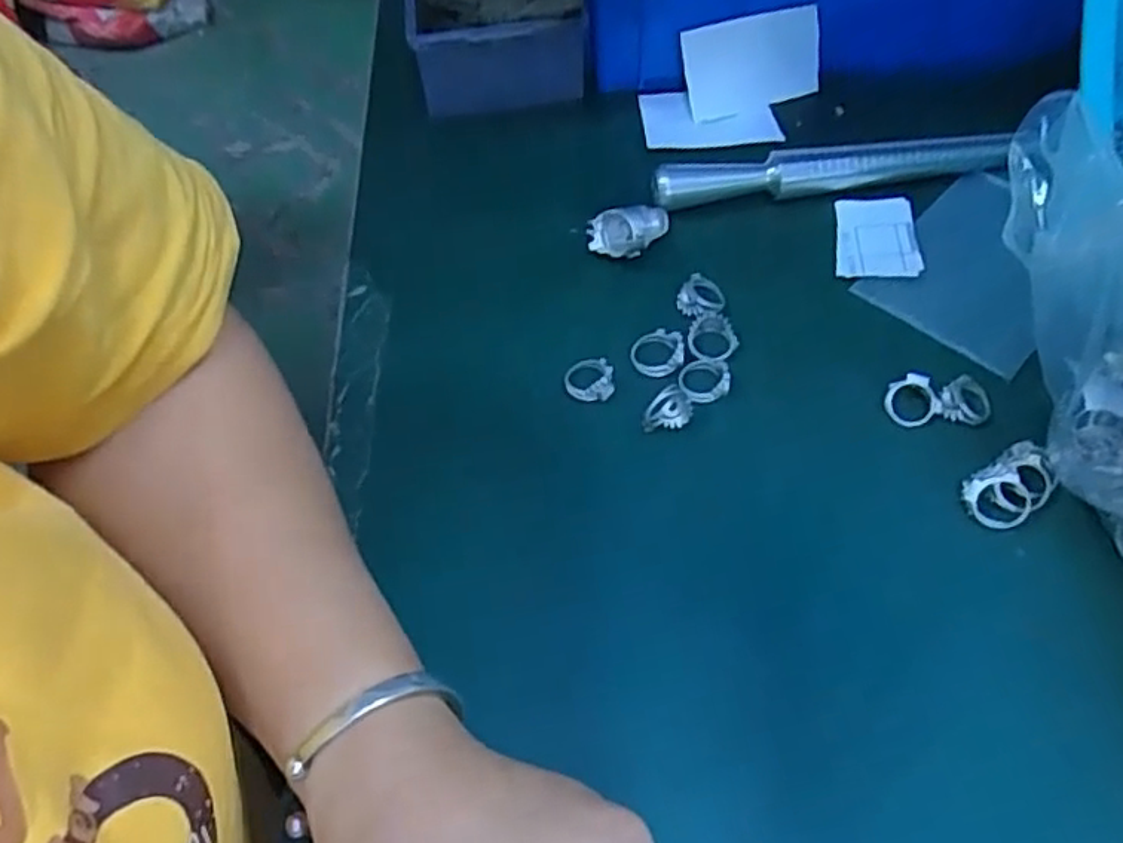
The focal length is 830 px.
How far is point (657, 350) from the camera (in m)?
0.37
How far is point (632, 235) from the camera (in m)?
0.39
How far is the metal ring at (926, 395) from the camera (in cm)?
35.2
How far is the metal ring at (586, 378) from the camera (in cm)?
36.8
